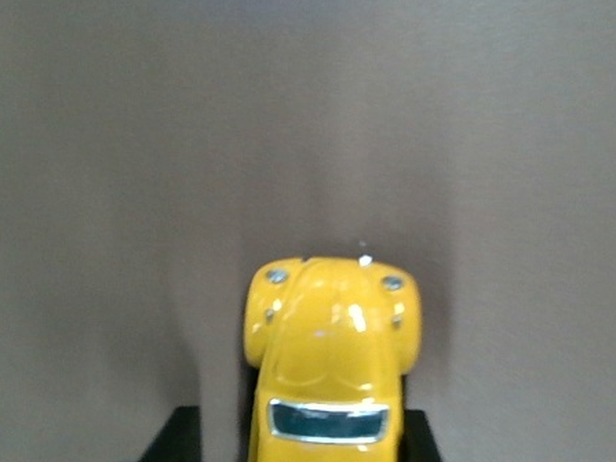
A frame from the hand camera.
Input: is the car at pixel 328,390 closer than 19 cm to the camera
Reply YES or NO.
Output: YES
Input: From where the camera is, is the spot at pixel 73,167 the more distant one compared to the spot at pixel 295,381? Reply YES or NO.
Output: YES
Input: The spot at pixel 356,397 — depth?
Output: It's about 12.3 cm away.
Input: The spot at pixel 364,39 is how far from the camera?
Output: Estimated at 14.6 cm.
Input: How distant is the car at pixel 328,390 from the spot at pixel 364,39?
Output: They're about 9.3 cm apart.
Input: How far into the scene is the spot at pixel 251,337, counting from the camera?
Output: Around 13.7 cm.
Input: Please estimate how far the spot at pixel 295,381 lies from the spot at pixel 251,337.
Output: roughly 1.8 cm
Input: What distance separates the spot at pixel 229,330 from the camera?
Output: Depth: 15.3 cm.
